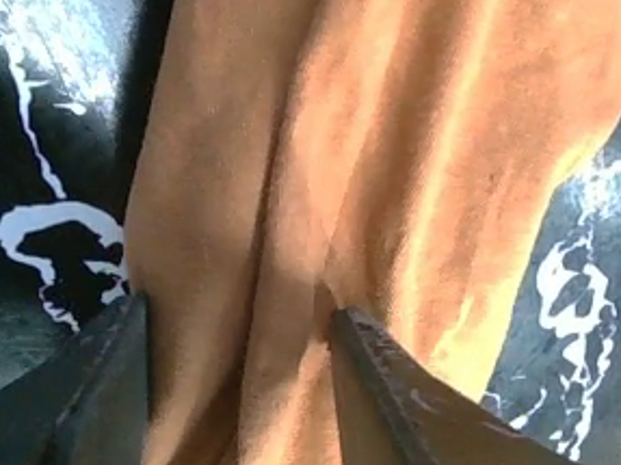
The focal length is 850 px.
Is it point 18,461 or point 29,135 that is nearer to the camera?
point 18,461

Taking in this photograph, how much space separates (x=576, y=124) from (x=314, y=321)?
5.6 cm

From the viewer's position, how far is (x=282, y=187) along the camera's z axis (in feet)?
0.418

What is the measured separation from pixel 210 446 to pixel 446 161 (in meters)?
0.063

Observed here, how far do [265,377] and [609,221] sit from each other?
0.137m

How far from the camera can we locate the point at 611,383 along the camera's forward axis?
283 mm

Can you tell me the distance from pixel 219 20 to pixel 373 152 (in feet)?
0.103

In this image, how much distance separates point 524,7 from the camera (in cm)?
13.3

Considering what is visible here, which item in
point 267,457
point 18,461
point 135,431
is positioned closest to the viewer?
point 18,461

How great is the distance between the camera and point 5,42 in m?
0.119

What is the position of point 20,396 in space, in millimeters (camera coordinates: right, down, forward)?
(-33, 19, 94)

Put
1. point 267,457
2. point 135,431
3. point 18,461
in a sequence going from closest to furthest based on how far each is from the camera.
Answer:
point 18,461, point 135,431, point 267,457

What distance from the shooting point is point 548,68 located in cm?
13.9

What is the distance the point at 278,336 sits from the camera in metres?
0.136

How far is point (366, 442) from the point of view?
0.111m

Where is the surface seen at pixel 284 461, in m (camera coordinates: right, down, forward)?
(-0.005, 0.041, 0.151)

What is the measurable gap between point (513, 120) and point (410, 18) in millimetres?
27

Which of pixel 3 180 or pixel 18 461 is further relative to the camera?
pixel 3 180

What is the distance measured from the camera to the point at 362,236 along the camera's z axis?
0.138m

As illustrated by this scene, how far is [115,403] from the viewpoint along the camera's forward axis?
10.2 centimetres

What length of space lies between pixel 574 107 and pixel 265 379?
69 millimetres

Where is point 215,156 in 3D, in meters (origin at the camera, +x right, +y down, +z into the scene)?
(-0.015, -0.012, 0.128)
